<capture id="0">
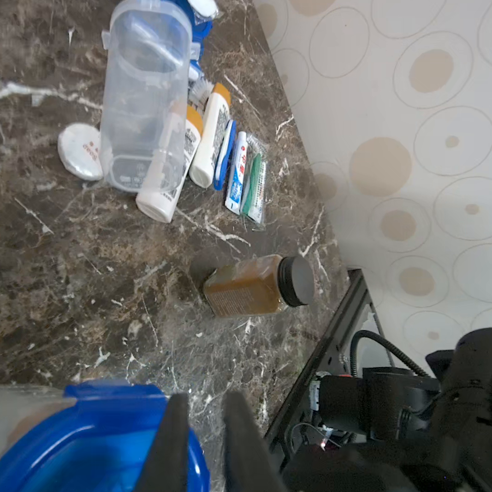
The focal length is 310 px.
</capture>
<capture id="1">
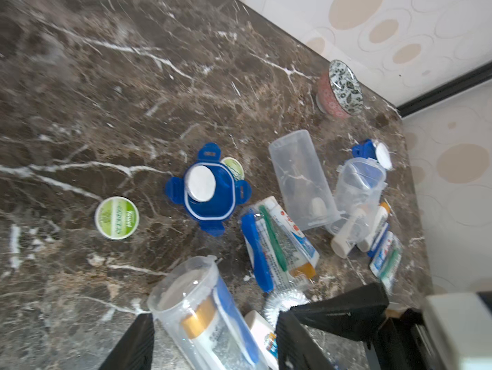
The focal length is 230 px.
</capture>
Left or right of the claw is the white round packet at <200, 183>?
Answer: left
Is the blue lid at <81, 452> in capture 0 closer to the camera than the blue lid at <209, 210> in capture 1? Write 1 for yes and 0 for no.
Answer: 1
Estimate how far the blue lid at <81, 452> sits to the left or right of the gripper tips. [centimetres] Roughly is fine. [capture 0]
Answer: left: 3 cm
